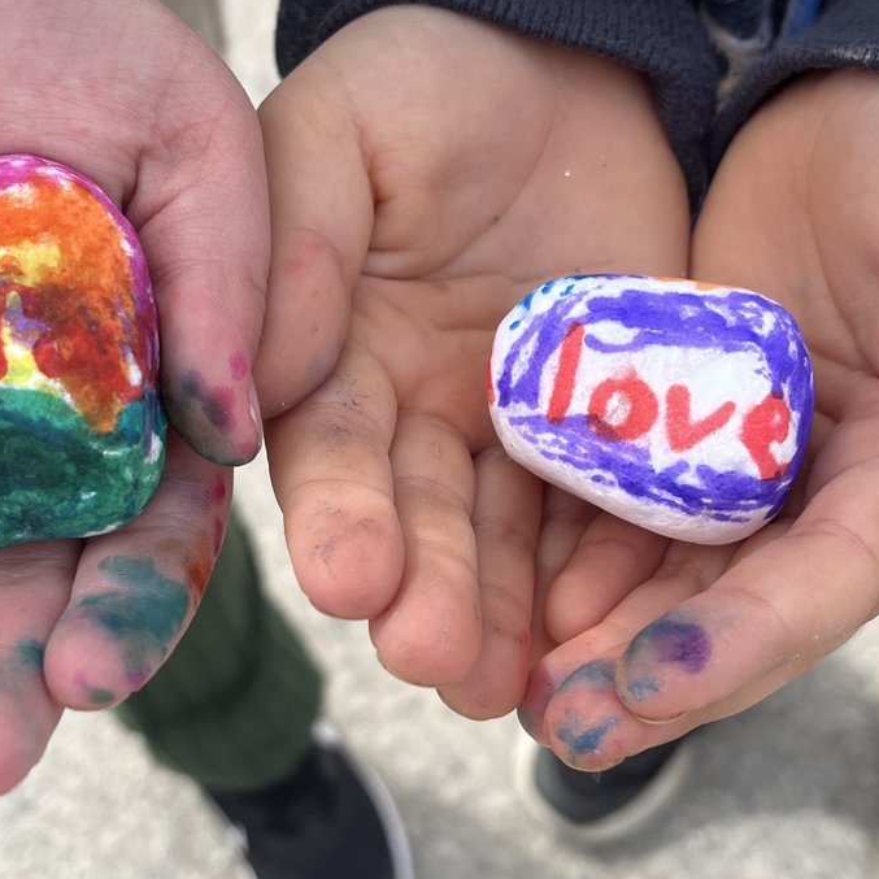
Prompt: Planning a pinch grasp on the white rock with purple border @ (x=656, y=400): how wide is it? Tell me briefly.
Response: My estimate is 0.052 meters.

